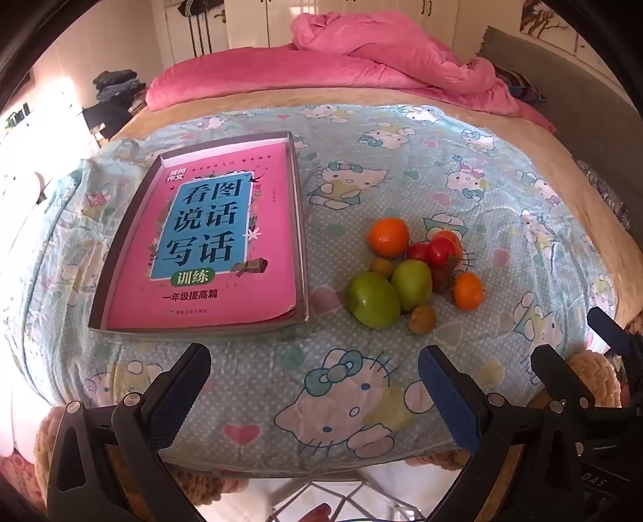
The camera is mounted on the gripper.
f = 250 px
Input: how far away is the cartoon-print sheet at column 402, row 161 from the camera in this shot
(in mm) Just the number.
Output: 353
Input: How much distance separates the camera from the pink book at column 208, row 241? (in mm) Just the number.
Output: 251
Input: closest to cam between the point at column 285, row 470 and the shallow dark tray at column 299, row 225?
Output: point at column 285, row 470
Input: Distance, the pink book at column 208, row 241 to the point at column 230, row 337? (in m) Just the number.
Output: 0.112
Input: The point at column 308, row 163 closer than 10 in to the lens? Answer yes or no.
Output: No.
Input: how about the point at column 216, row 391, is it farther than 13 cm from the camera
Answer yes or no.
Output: Yes.
